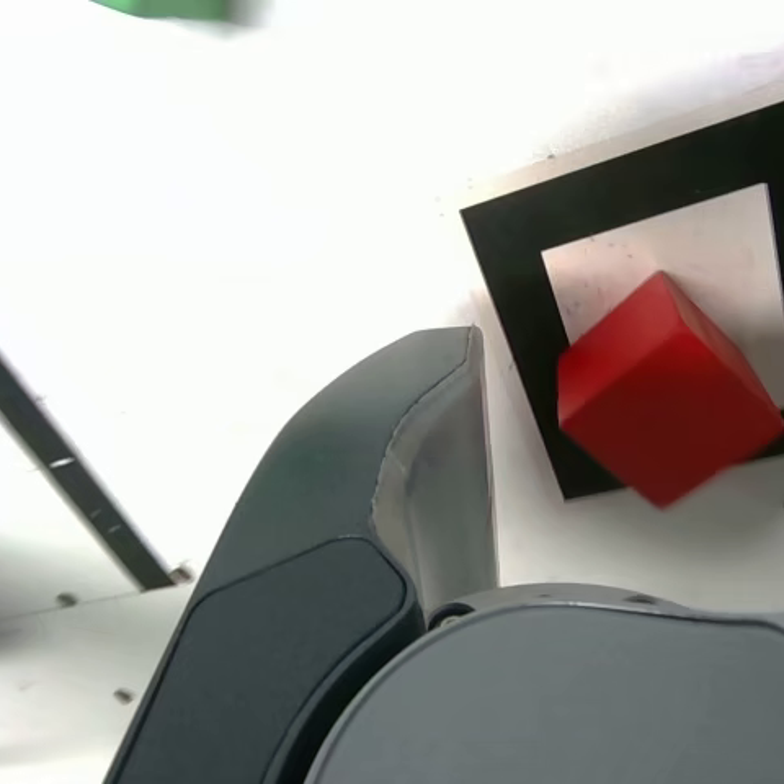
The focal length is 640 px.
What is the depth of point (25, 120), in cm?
17.9
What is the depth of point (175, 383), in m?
0.217
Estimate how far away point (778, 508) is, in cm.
21.5
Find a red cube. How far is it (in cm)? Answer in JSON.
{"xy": [663, 399], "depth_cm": 15.3}
